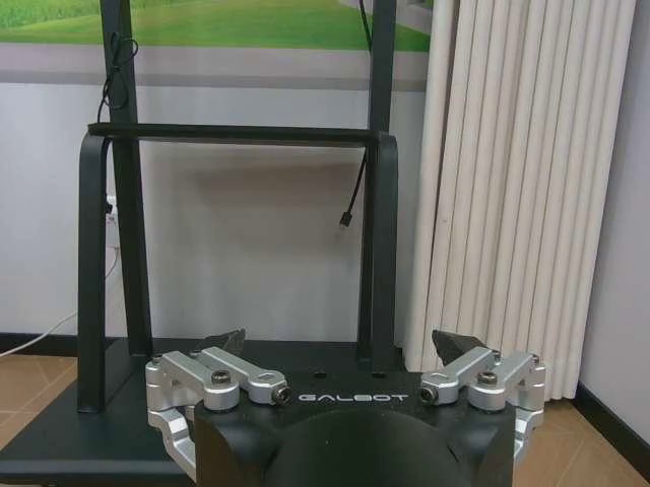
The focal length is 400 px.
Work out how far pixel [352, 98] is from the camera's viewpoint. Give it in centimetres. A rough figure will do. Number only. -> 91
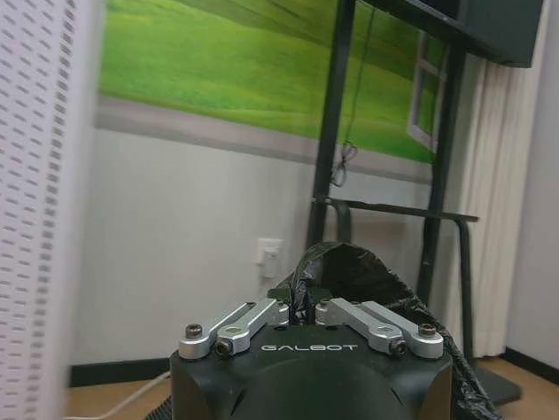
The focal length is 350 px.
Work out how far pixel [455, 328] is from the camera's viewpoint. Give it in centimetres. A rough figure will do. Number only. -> 131
